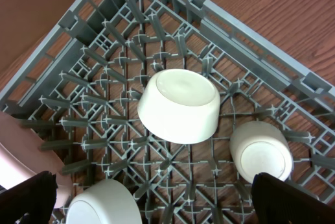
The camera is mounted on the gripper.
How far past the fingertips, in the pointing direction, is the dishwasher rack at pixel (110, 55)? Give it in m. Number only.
0.346
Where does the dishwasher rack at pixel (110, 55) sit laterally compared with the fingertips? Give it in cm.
8.8 left
